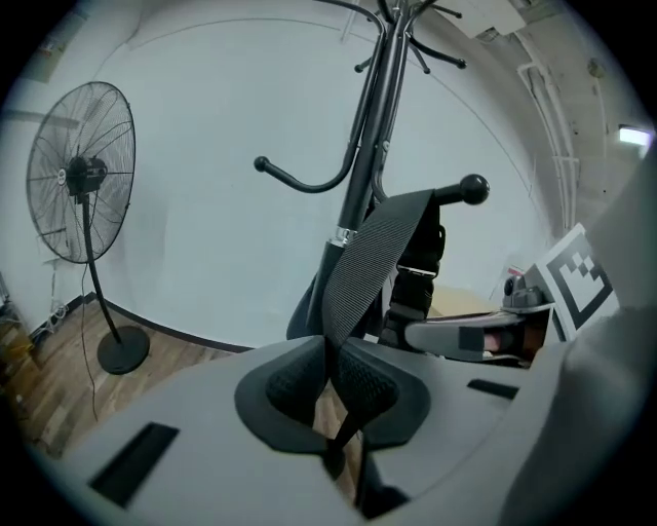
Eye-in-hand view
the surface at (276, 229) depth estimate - 71.1 cm.
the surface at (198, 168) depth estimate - 54.3 cm.
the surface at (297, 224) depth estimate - 72.3 cm.
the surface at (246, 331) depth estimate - 86.4 cm.
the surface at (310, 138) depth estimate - 60.4 cm.
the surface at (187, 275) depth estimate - 68.5 cm.
